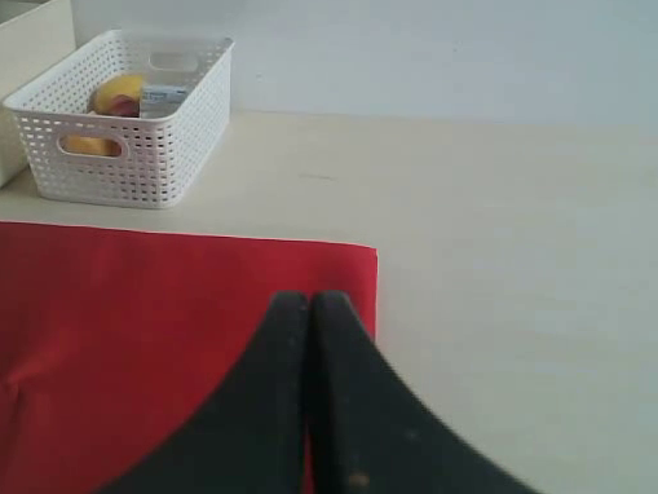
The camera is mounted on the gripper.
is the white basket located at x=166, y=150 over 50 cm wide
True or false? false
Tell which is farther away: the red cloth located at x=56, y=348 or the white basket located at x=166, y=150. white basket
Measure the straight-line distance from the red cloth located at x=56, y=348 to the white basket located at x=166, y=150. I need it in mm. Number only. 177
